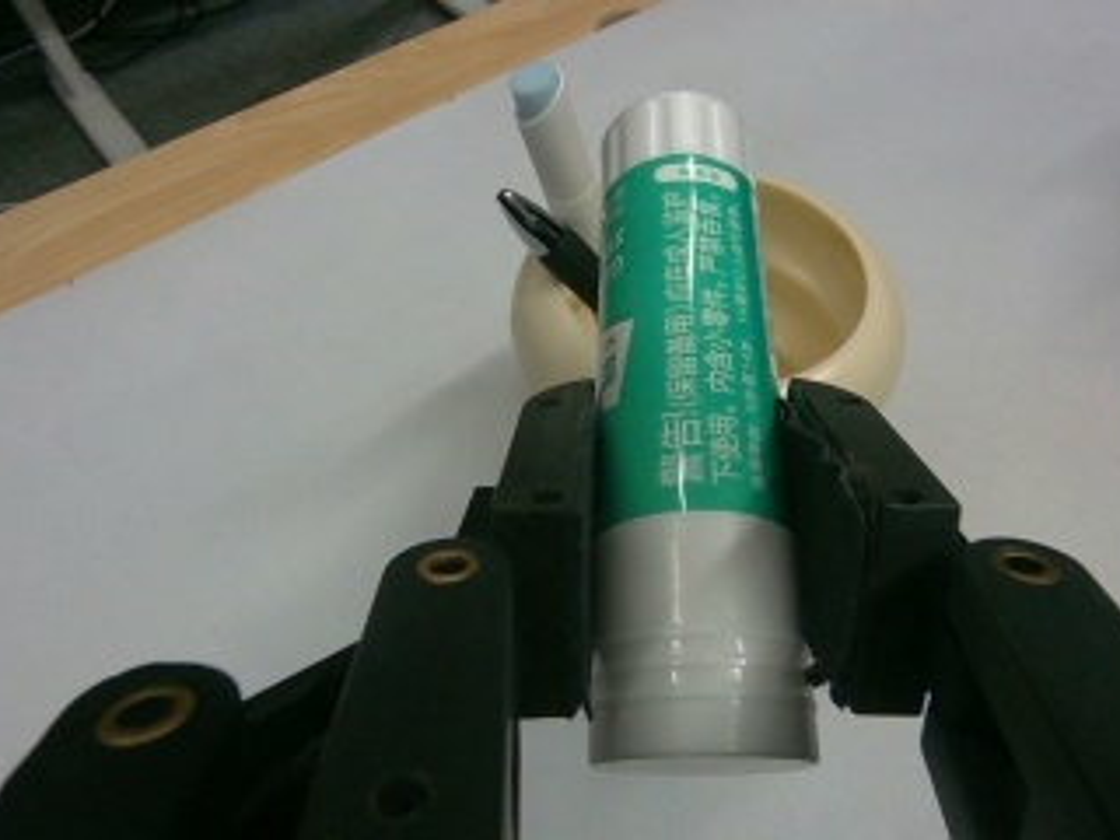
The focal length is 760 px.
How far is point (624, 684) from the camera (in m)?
0.080
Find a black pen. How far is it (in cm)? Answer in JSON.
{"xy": [565, 253], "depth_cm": 17.9}
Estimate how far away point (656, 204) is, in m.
0.101
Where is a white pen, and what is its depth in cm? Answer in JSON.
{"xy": [540, 85], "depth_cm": 15.6}
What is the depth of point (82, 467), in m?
0.268
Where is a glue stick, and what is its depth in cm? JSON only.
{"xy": [705, 708], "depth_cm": 7.7}
